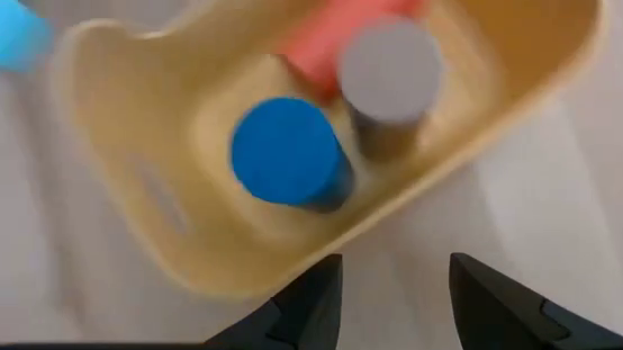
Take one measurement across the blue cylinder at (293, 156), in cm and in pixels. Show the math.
Physical size ~ 2.8 cm
Opposite edges: (285, 203), (304, 101)
Size in the image = sqrt((304 - 285)**2 + (203 - 101)**2) = 104 px
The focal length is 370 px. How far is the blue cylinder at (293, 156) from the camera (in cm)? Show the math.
Distance from the camera = focal length * physical size / size in the image = 370 * 2.8 / 104 = 10.0 cm
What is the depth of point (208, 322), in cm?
16.0
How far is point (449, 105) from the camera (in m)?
0.158
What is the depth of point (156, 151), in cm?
14.1
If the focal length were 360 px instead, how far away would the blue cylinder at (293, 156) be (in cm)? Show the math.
Distance from the camera = focal length * physical size / size in the image = 360 * 2.8 / 104 = 9.7 cm
